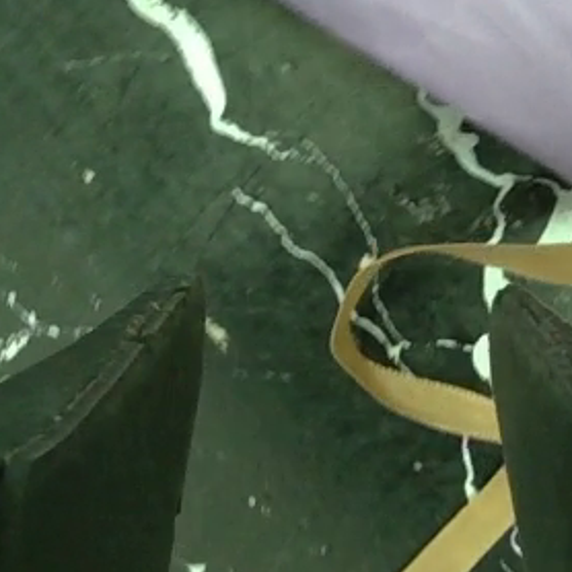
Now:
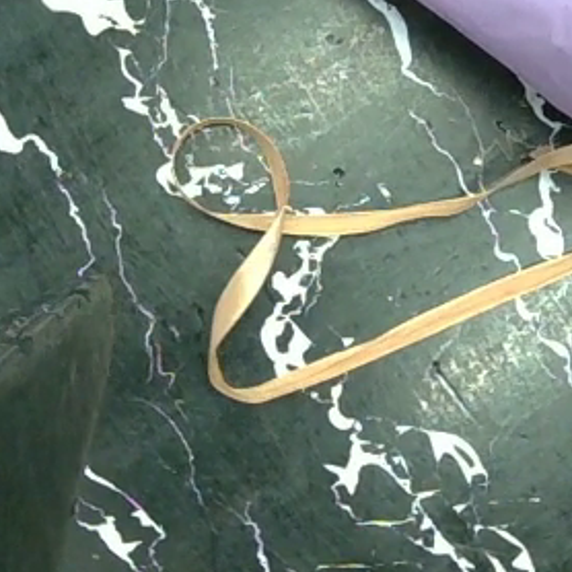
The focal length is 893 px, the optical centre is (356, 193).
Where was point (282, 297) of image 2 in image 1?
hidden
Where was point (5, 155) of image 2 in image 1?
out of view
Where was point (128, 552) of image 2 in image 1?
out of view
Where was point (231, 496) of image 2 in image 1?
out of view
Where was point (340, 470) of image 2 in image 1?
out of view
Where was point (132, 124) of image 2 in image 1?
out of view
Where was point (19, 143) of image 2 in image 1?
out of view
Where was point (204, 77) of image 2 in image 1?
out of view
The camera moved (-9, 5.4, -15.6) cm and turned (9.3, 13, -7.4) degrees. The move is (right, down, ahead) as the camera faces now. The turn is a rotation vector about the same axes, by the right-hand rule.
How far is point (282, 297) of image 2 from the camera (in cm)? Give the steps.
Same point in image 1: hidden, so can't triangulate
Depth ≈ 32.7 cm
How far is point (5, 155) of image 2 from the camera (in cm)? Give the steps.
Same point in image 1: out of view, so can't triangulate
Depth ≈ 31.9 cm
